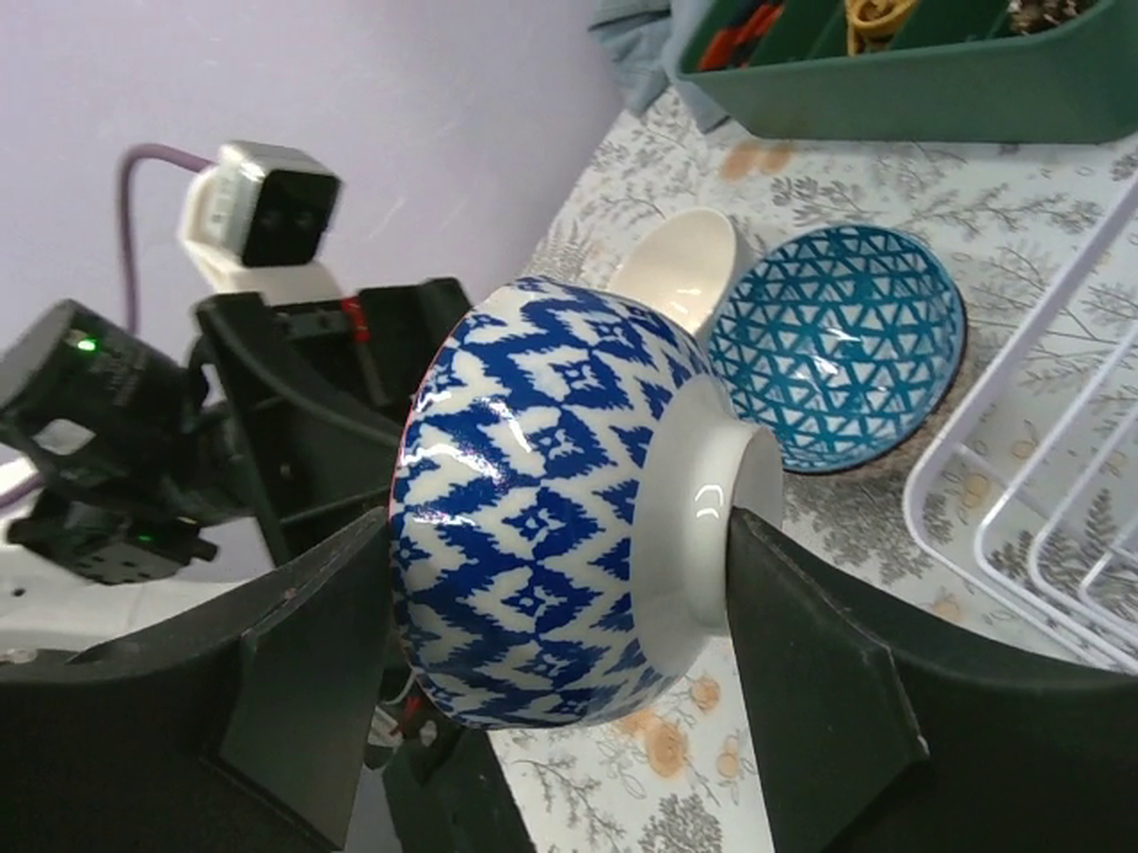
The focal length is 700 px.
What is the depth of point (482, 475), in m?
0.128
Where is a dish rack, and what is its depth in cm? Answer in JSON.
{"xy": [1014, 436], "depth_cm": 31.2}
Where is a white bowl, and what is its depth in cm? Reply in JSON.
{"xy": [685, 265], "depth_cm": 48.5}
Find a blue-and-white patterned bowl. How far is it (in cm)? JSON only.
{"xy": [575, 452], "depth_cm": 13.0}
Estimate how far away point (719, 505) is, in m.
0.140
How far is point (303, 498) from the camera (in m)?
0.230
